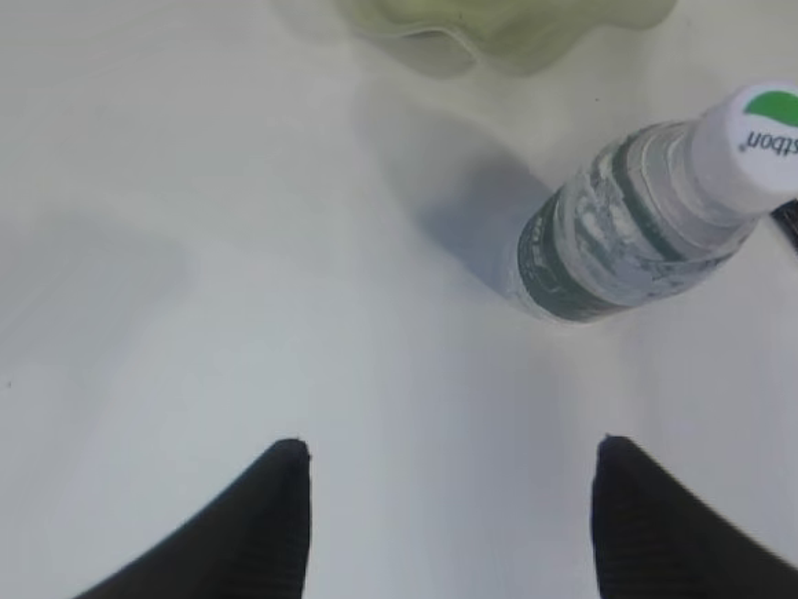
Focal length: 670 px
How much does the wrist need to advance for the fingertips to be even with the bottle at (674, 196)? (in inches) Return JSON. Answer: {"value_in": 3.6}
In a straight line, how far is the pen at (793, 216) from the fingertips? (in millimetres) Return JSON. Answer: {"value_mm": 310}
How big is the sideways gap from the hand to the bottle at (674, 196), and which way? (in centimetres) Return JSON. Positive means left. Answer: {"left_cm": -6.4}
